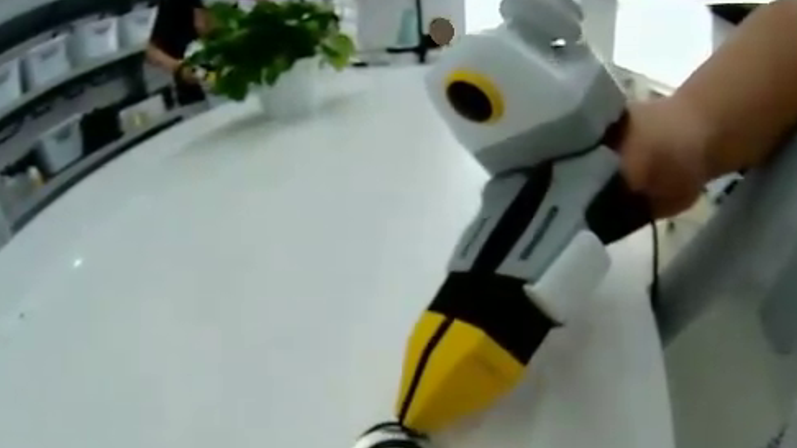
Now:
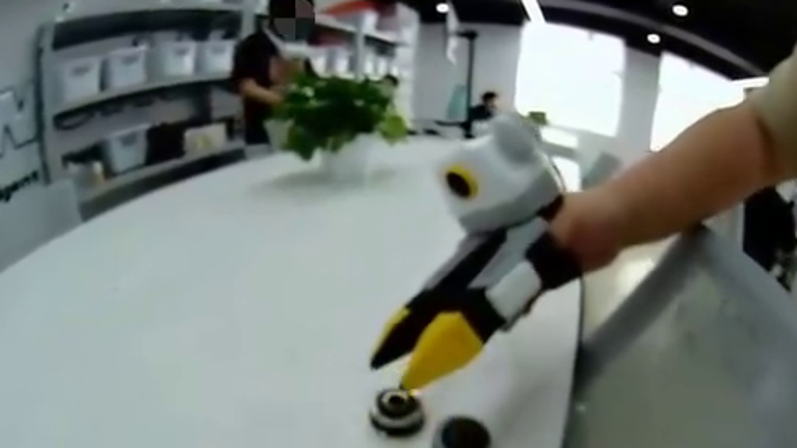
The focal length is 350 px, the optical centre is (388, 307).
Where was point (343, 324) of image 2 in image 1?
[292, 307]
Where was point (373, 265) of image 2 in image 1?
[330, 205]
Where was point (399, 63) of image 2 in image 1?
[339, 2]
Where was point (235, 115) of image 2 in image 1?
[171, 84]
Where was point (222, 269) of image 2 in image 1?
[131, 255]
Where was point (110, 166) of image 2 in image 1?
[47, 167]
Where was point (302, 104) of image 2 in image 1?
[225, 37]
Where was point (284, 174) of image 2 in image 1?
[219, 125]
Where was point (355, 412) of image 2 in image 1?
out of view
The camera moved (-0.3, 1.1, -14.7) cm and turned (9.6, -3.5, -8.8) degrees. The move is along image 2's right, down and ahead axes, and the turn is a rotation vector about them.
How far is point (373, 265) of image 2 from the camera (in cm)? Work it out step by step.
In image 1: (330, 205)
Lens distortion: small
Without the rotation = (330, 205) rotated by (-9.6, 3.5, 8.8) degrees = (365, 261)
Disparity in x = 365 - 373 = -8 px, too small to triangulate
Depth by eye ≈ 47.8 cm
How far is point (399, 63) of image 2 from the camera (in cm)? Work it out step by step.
In image 1: (339, 2)
Lens distortion: too large to triangulate
Depth by eye ≈ 345.5 cm
